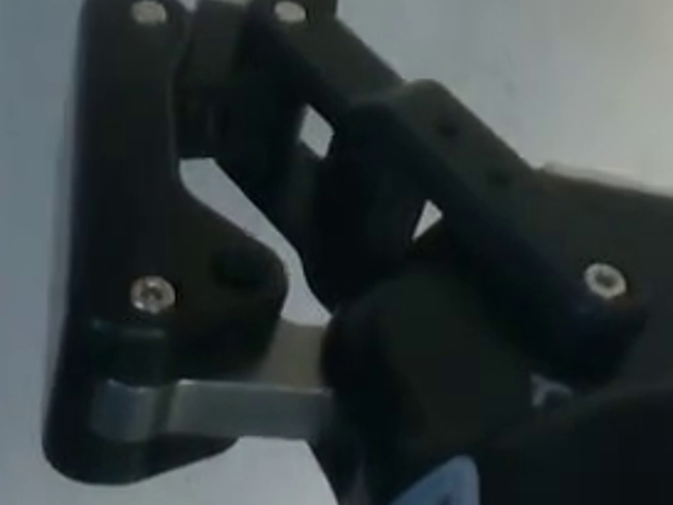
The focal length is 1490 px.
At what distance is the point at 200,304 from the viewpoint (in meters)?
0.145

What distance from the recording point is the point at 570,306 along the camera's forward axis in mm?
136

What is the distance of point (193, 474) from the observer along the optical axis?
18.02 inches

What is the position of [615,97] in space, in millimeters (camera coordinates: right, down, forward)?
(68, -38, 361)

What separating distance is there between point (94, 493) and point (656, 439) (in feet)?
1.215

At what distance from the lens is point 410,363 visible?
0.448ft

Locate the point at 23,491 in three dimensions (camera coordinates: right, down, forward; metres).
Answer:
(-0.096, 0.073, 0.466)

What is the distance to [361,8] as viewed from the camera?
1.141 ft

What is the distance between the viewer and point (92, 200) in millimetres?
152

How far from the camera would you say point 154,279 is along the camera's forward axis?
0.146 metres

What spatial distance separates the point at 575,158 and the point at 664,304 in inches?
9.18

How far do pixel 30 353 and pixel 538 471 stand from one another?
328 mm

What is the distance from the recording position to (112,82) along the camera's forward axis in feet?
0.549

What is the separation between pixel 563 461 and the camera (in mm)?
116

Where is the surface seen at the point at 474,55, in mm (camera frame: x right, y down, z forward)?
(33, -47, 355)
